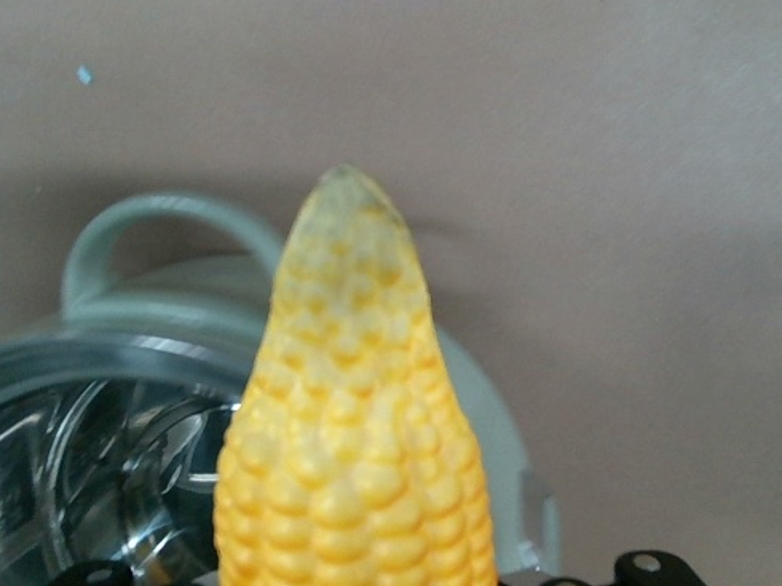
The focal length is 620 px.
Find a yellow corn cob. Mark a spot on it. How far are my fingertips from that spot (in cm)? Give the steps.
Where the fingertips would meet: at (381, 527), depth ≈ 16.4 cm
Yellow corn cob: at (356, 527), depth ≈ 8.7 cm
Ahead = object depth - fingertip depth = 8.7 - 16.4 = -7.7 cm
Right of the fingertips ≈ 0.2 cm
Down from the fingertips ≈ -2.8 cm
Distance = sqrt(ahead^2 + right^2 + down^2) = sqrt((-7.7)^2 + 0.2^2 + (-2.8)^2) = 8.2 cm
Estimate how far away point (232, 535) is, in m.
0.094
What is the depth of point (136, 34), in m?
0.278
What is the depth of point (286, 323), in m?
0.094
